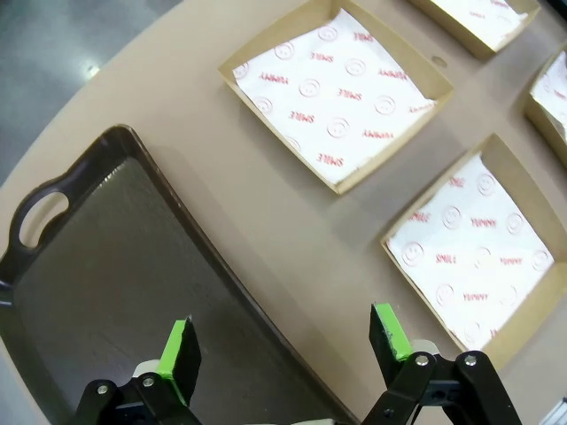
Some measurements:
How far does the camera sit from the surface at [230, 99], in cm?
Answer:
The depth is 26.2 centimeters.
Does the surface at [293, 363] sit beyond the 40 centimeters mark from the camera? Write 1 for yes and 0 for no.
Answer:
0
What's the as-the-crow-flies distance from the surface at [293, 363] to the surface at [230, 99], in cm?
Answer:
The distance is about 22.3 centimeters.
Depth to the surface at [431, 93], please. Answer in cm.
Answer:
23.9 centimeters, roughly.
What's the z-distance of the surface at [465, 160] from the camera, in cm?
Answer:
Estimated at 21.7 centimeters.
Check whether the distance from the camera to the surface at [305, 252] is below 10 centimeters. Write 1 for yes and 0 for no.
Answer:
0
